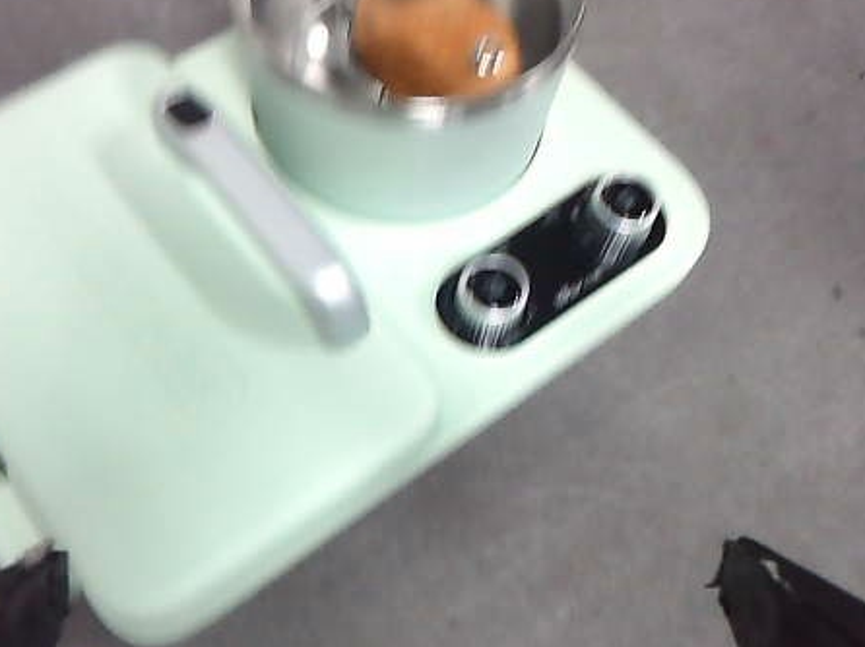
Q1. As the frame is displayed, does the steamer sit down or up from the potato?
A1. down

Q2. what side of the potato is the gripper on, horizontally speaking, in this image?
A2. left

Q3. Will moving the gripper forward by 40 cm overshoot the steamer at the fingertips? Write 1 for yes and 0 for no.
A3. 1

